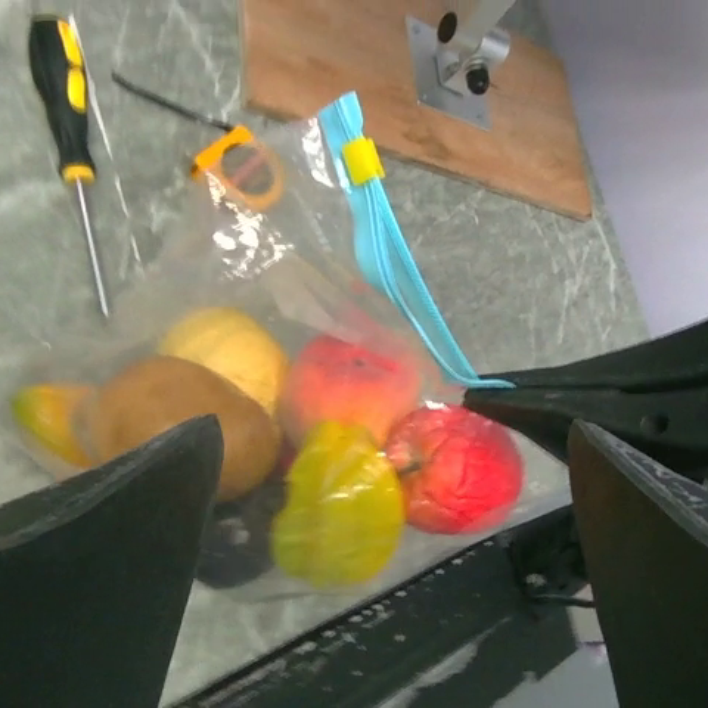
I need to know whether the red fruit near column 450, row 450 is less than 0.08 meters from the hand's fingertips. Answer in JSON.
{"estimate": false}
